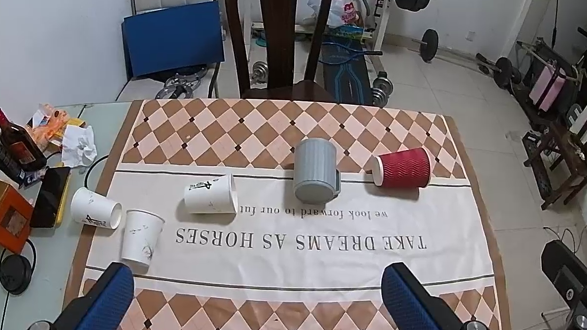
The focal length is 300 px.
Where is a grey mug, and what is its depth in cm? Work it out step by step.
Pixel: (317, 178)
Opposite edges: (317, 138), (317, 203)
Size in pixels = 203 - 138 = 65 px
Real size: about 11.8 cm
Distance = focal length * real size / size in pixels = 300 * 11.8 / 65 = 54.5 cm
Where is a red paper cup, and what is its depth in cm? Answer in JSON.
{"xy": [402, 169], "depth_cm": 52.5}
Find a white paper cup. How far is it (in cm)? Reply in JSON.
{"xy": [90, 207], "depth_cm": 48.3}
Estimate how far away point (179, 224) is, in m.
0.531
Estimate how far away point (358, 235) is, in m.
0.515
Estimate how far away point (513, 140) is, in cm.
160.7
